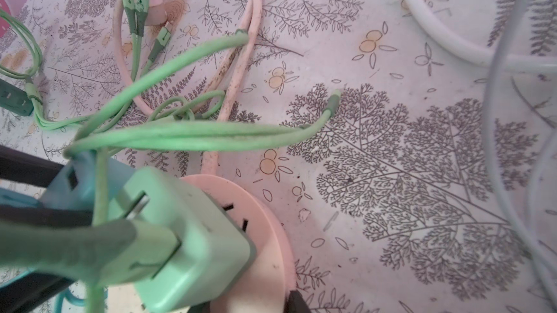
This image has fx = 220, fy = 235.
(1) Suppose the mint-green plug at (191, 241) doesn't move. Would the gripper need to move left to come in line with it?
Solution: Yep.
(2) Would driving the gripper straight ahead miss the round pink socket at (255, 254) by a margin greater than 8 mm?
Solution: Yep.
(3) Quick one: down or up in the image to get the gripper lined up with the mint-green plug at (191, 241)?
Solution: Up.
